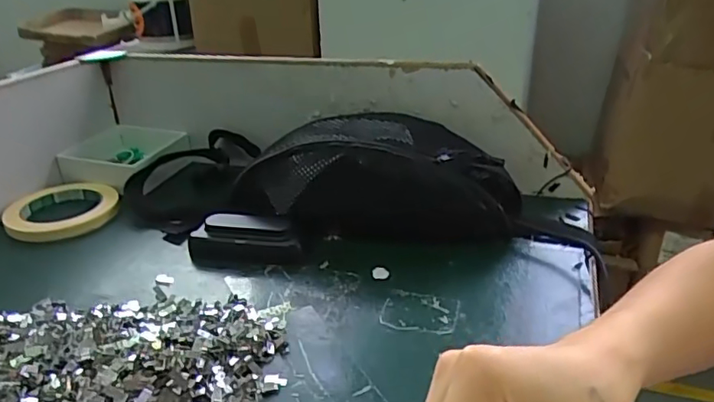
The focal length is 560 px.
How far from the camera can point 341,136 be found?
52.3 cm

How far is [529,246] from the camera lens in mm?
505

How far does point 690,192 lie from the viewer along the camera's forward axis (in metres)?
1.252

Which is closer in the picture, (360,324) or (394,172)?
(360,324)

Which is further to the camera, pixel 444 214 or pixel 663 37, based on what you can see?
pixel 663 37

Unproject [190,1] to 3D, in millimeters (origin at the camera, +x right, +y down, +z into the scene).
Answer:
(-503, -603, 1682)

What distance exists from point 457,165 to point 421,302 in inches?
5.58

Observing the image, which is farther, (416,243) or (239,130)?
(239,130)

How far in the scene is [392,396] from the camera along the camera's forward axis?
0.350 metres

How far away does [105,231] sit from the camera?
568 millimetres

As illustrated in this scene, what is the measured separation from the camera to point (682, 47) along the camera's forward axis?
1.140m

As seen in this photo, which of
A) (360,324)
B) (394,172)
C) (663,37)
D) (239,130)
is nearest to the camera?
(360,324)

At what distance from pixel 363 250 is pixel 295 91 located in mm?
209

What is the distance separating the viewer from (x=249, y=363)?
37.2 centimetres

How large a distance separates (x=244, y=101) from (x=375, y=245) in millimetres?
249

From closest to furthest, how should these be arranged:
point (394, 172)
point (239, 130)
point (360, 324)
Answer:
point (360, 324) → point (394, 172) → point (239, 130)

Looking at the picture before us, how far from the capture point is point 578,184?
57.0 centimetres

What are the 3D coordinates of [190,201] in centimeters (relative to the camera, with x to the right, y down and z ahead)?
(-17.5, 0.1, 58.7)

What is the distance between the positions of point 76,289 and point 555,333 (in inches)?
15.40

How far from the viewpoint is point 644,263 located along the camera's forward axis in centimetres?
136.5

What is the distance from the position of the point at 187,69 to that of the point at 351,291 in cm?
37.3

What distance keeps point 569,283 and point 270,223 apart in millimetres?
259

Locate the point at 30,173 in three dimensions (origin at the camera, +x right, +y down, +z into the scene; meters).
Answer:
(-0.363, -0.031, 0.622)
